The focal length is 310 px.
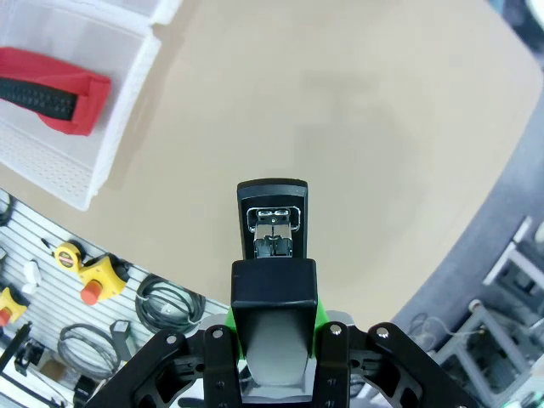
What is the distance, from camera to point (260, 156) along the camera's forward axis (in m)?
0.37

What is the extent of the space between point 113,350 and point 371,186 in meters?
0.75

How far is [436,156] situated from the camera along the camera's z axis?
1.249 ft

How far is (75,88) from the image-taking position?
25.9 cm

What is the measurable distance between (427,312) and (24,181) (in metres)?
2.03

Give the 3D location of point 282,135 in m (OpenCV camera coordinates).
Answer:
(0.012, -0.090, 0.362)

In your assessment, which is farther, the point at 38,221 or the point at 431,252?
the point at 38,221

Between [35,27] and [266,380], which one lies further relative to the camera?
[35,27]

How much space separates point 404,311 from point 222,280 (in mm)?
1610

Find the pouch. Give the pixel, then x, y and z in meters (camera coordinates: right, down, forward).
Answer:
(51, 88), at (-0.219, -0.121, 0.234)

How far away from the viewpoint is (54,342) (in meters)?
0.69

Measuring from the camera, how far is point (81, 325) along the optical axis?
647 millimetres

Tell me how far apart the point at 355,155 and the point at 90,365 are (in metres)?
0.89

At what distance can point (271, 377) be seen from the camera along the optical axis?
0.13 meters

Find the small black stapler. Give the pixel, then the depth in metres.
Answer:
[273,246], 0.130 metres

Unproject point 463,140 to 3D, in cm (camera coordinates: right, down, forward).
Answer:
(27.0, -9.9, 37.2)

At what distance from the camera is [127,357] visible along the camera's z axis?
647 mm

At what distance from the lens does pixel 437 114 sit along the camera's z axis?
0.36 meters

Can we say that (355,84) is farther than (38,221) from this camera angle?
No
